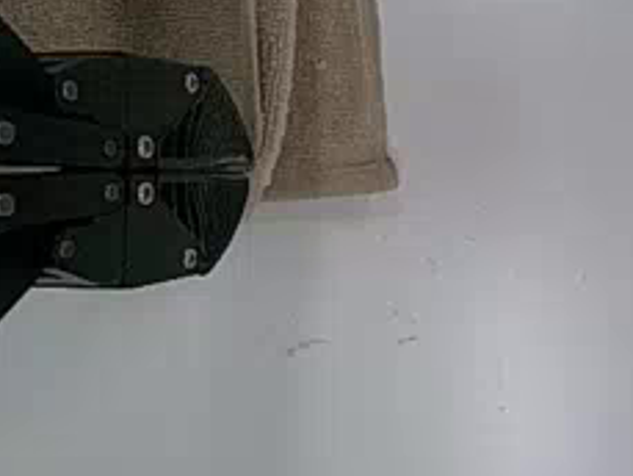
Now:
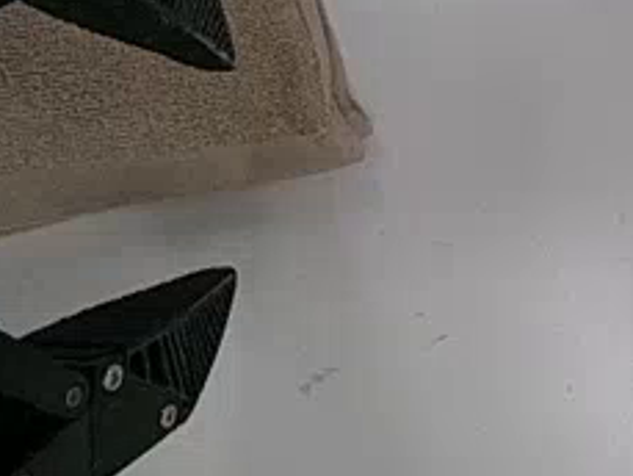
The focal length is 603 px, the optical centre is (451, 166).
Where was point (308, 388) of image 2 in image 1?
[291, 351]
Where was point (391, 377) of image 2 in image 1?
[360, 360]
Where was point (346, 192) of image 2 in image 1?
[366, 194]
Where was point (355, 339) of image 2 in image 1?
[340, 320]
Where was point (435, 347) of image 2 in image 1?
[402, 344]
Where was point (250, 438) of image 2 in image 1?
[235, 380]
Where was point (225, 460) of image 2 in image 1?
[210, 393]
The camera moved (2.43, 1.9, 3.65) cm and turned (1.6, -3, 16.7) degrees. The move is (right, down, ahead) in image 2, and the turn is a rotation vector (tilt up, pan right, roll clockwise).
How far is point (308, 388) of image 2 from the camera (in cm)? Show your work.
In image 1: (291, 351)
Lens distortion: small
Corrected for the turn = (291, 351) rotated by (-1.6, 3, -16.7) degrees = (385, 401)
Disparity in x = 385 - 308 = 77 px
Pixels from centre = 385 - 451 = -66 px
Depth = (focal length * move right - pixels from centre * move ahead) / disparity = (603 * 2.43 - (-66) * 3.65) / 77 = (1465.29 - (-240.9)) / 77 = 1706.19 / 77 = 22.2 cm
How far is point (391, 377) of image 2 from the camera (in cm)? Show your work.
In image 1: (360, 360)
Lens distortion: small
Corrected for the turn = (360, 360) rotated by (-1.6, 3, -16.7) degrees = (453, 391)
Disparity in x = 453 - 391 = 62 px
Pixels from centre = 453 - 451 = 2 px
Depth = (focal length * move right - pixels from centre * move ahead) / disparity = (603 * 2.43 - 2 * 3.65) / 62 = (1465.29 - 7.3) / 62 = 1457.99 / 62 = 23.5 cm
